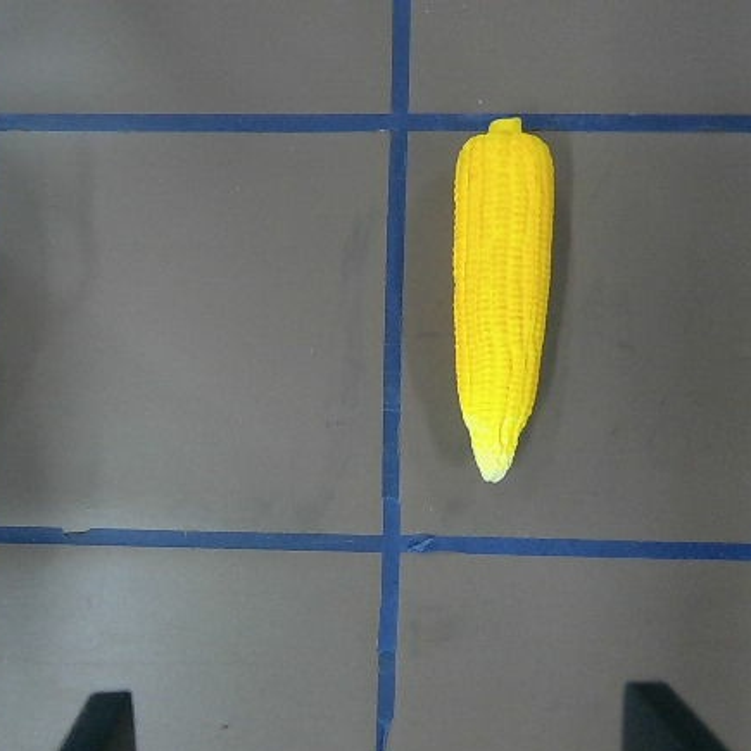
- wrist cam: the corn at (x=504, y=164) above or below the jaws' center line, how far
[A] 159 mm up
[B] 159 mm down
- [A] 159 mm up
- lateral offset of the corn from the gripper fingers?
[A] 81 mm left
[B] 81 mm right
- [B] 81 mm right
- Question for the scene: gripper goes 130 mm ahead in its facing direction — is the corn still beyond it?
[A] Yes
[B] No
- [A] Yes
